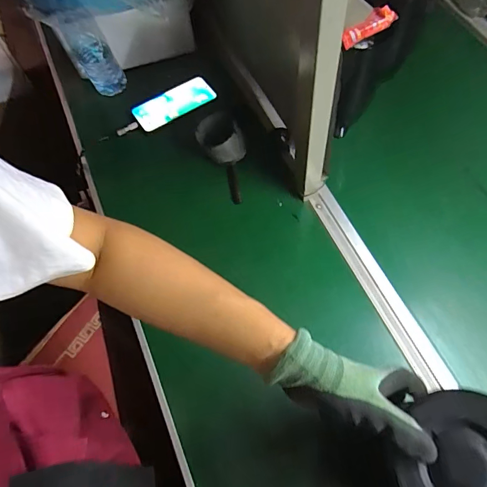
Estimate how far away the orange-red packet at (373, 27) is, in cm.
41.5
